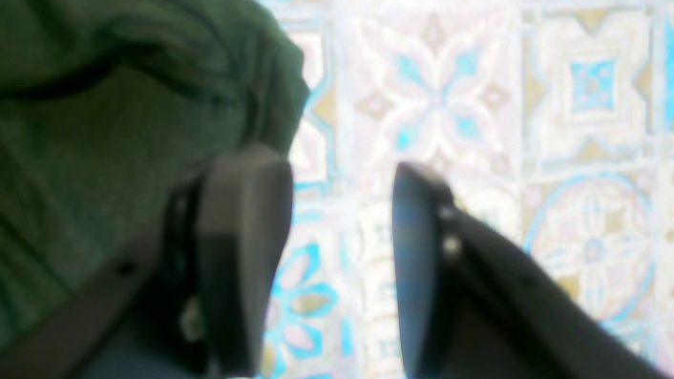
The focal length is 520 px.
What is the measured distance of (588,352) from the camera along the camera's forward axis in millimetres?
64

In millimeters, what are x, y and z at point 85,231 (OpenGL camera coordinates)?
(-103, -17, -209)

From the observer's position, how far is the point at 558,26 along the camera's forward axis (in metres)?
0.28

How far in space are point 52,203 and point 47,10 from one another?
7.4cm

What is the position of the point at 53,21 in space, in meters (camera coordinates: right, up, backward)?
(-0.108, 0.064, -0.201)

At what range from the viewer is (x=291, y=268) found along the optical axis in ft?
0.77

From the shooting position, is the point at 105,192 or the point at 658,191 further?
the point at 658,191

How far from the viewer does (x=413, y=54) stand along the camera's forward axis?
25.1cm

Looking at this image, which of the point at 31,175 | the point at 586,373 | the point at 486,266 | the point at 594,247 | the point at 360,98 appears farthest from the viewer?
the point at 594,247

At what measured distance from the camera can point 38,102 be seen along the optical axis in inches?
7.96

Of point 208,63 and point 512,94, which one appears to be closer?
point 208,63

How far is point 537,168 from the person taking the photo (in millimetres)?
273

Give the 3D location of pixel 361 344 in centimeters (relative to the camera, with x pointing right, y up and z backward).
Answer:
(1.1, -7.4, -24.7)

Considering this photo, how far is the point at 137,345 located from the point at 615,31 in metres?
0.29

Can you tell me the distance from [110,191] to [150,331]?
0.495 feet

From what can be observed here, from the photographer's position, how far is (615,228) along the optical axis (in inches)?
11.41

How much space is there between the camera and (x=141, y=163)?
0.707 ft

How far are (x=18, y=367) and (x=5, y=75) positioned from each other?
6.86 inches

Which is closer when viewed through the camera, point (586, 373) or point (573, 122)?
point (586, 373)

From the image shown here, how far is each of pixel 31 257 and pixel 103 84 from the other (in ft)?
0.24

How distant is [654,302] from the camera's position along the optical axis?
0.30 meters

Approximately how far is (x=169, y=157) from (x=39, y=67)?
0.06 meters

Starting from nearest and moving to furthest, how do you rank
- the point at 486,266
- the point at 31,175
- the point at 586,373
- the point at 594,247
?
the point at 586,373, the point at 486,266, the point at 31,175, the point at 594,247
